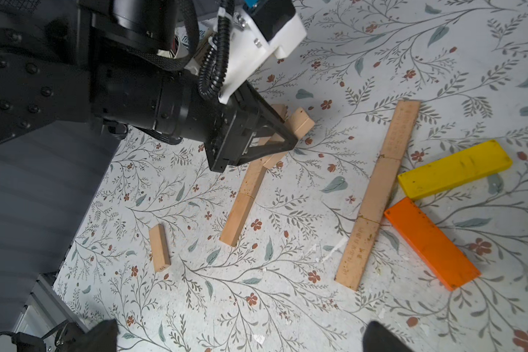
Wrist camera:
<question>Would a small rightward step of the gripper, as seen by the wrist camera, shrink its side-to-side gap to the orange block @ (447, 261)?</question>
<answer>yes</answer>
<question>Would the yellow block @ (482, 160) be cut away before the middle if you cropped the photo bit by bit from its right side?</question>
<answer>yes</answer>
<question>From the wrist camera's view, on which side of the gripper, left or right, could another object sit without sharing the yellow block @ (482, 160)'s side?</question>
<answer>left</answer>
<question>To slide the orange block @ (447, 261) to the nearest side edge of the photo, which way should it move, right or left?</question>
<answer>right</answer>
